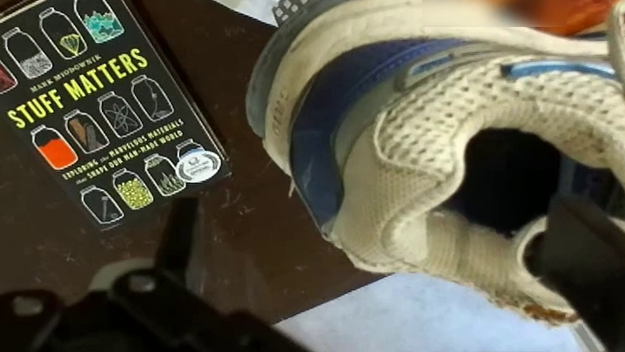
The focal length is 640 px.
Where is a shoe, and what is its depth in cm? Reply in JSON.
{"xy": [433, 124], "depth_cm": 18.1}
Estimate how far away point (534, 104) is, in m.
0.191
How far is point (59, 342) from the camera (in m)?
0.104
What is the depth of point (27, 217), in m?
0.633
